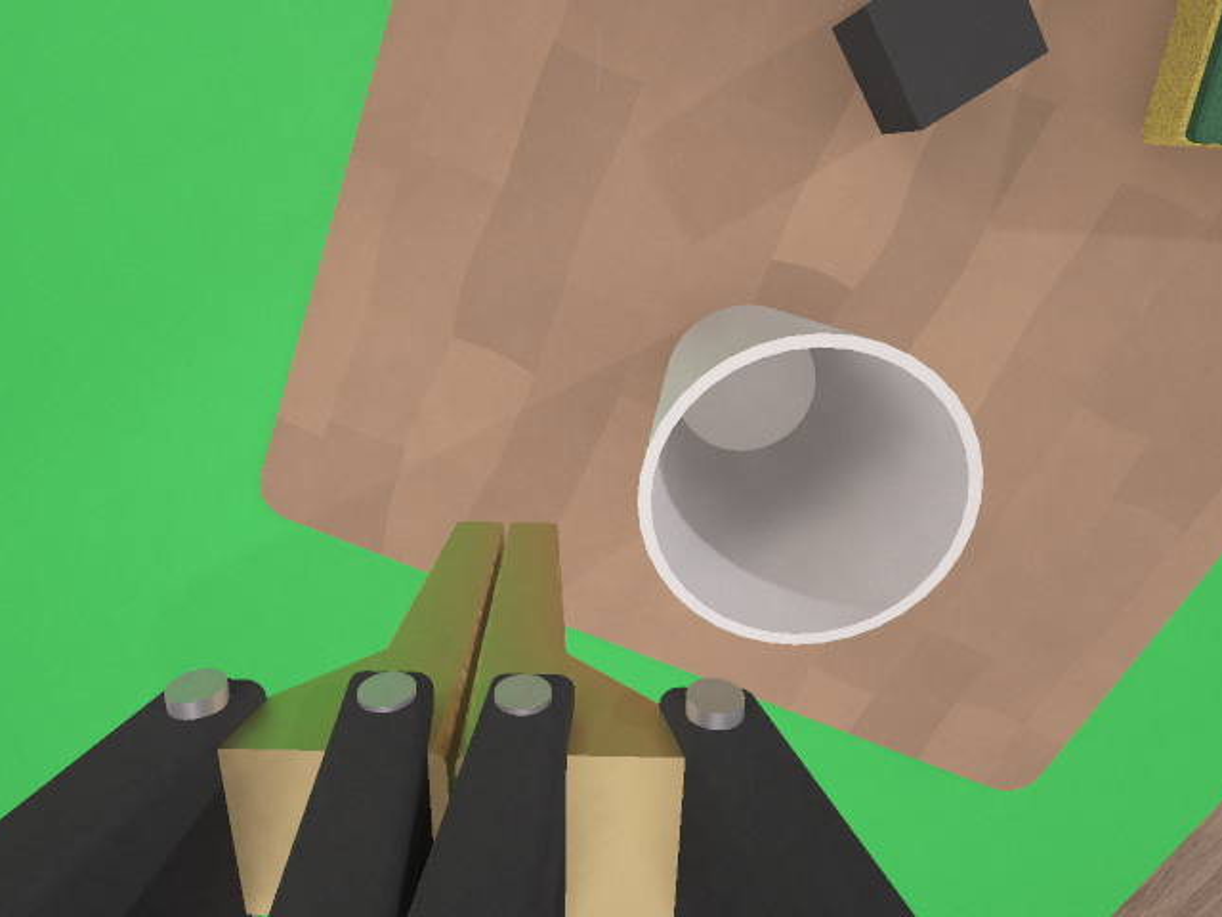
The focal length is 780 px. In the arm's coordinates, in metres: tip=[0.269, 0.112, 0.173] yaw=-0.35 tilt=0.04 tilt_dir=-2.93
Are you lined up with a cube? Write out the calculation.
Cube: at (934, 54)
Going straight down, the gripper lands at: (579, 318)
Error right in the picture ≈ 0.094 m
Error up in the picture ≈ 0.078 m
Picture right, in the arm's axes = (cos(yaw), sin(yaw)) = (cos(-0.35), sin(-0.35)) = (0.939, -0.343)
Picture up, in the arm's axes = (-sin(yaw), cos(yaw)) = (0.343, 0.939)
Move = error right × picture right + error up × picture up = 0.094 × (0.939, -0.343) + 0.078 × (0.343, 0.939) = (0.115, 0.041) m
Target = tip + move = (0.269, 0.112) + (0.115, 0.041) = (0.384, 0.153) m
Length of the move = √(0.115² + 0.041²) = 0.122 m
Lined up (within 0.02 m)? 0.122 ≥ 0.02, so no
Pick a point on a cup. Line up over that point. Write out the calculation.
Cup: at (804, 478)
Going straight down, the gripper lands at: (579, 318)
Error right in the picture ≈ 0.074 m
Error up in the picture ≈ -0.043 m
Picture right, in the arm's axes = (cos(yaw), sin(yaw)) = (cos(-0.35), sin(-0.35)) = (0.939, -0.343)
Picture up, in the arm's axes = (-sin(yaw), cos(yaw)) = (0.343, 0.939)
Move = error right × picture right + error up × picture up = 0.074 × (0.939, -0.343) + (-0.043) × (0.343, 0.939) = (0.055, -0.066) m
Target = tip + move = (0.269, 0.112) + (0.055, -0.066) = (0.324, 0.046) m
Length of the move = √(0.055² + (-0.066)²) = 0.086 m
Lined up before moving (within 0.02 m)? 0.086 ≥ 0.02, so no
